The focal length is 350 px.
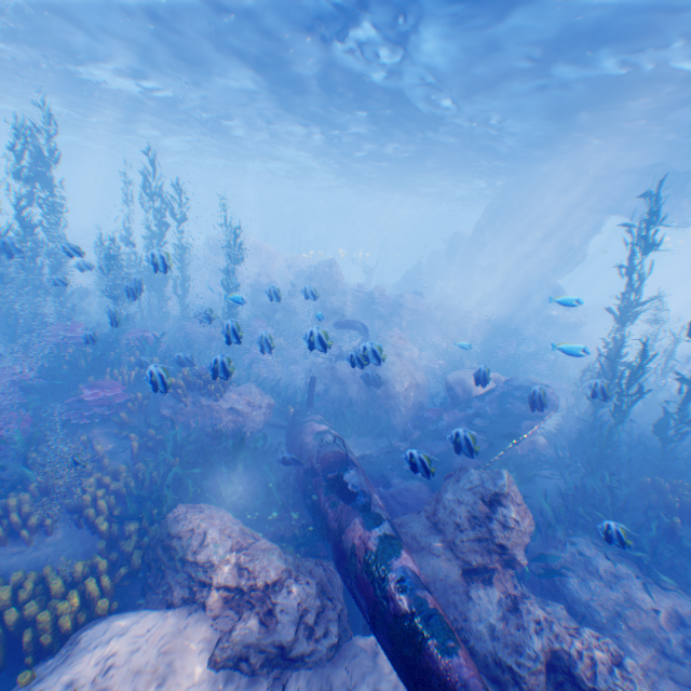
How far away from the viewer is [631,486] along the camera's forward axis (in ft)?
29.7

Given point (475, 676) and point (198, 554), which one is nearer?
point (475, 676)

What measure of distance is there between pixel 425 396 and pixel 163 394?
29.2 ft

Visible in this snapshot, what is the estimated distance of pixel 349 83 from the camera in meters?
15.7

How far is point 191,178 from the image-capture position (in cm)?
5372

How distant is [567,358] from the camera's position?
23922 mm

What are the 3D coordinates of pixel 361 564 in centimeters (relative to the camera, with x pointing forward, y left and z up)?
(467, -21, -295)

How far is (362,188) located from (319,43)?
31772mm

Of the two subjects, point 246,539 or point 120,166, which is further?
point 120,166

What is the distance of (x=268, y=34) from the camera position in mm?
12570

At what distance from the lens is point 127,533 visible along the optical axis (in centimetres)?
628

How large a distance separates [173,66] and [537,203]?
990 inches

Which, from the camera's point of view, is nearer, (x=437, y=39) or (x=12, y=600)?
(x=12, y=600)

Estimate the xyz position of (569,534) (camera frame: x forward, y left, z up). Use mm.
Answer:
(7559, -4901, -4145)

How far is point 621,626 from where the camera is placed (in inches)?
237

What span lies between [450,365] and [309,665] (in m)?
15.1

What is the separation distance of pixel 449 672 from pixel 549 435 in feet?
34.2

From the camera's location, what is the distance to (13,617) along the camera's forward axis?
4570 mm

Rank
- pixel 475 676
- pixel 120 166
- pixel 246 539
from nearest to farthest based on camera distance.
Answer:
pixel 475 676 < pixel 246 539 < pixel 120 166

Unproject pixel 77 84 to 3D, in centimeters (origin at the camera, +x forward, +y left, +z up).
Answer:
(1994, 1548, 1505)

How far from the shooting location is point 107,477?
7336mm

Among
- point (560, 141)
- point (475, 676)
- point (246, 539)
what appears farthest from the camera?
point (560, 141)

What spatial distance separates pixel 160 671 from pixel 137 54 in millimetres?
21434
